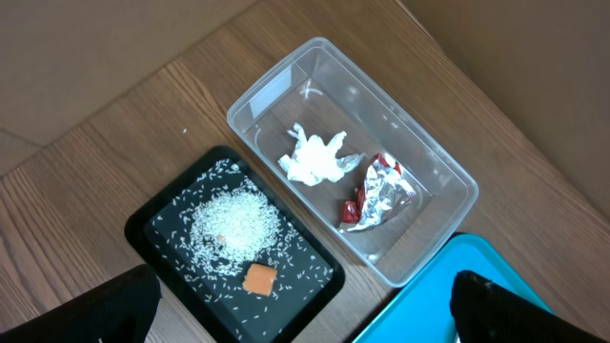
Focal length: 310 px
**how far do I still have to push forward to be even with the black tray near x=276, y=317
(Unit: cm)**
Approximately 23.7 cm.

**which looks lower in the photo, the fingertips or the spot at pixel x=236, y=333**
The spot at pixel x=236, y=333.

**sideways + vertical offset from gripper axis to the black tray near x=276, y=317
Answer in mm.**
42 mm to the left, 312 mm down.

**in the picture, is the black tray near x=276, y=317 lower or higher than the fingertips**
Lower.

